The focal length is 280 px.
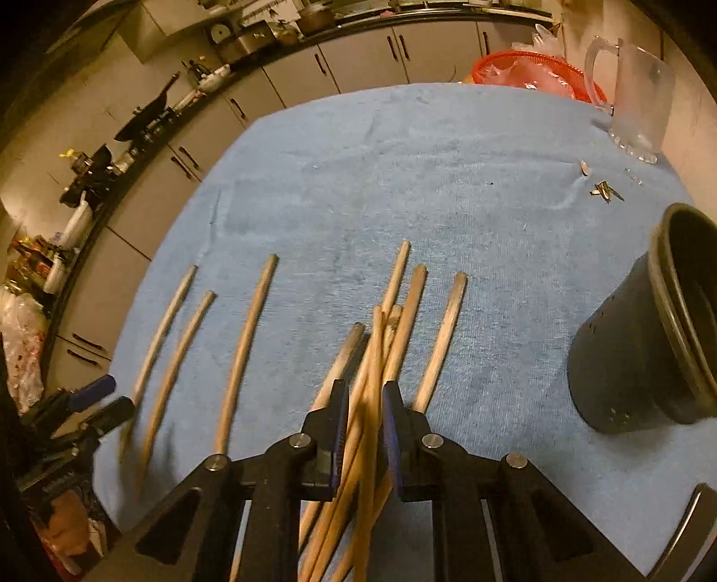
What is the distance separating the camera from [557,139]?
7.34 inches

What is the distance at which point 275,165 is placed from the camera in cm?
28.7

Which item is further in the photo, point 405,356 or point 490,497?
point 405,356

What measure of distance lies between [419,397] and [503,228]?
127 millimetres

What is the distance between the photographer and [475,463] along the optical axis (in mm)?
68

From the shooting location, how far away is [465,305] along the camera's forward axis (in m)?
0.155

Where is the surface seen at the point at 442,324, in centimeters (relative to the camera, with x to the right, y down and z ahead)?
(4.5, 0.5, 15.0)

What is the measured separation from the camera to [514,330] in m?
0.140

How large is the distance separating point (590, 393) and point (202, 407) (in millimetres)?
251

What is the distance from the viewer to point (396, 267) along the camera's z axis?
6.83 inches

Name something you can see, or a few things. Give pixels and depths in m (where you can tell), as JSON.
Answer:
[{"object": "black cup", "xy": [636, 358]}, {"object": "big blue cloth", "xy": [447, 178], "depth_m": 0.199}]

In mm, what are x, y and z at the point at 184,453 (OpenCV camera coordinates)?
(-144, 112, 168)

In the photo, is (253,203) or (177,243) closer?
(253,203)

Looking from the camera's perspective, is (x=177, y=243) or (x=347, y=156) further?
(x=177, y=243)

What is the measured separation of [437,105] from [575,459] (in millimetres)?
372

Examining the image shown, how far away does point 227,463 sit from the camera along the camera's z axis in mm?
64

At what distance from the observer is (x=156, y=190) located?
2.314 ft

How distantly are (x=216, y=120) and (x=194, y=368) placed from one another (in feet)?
3.953
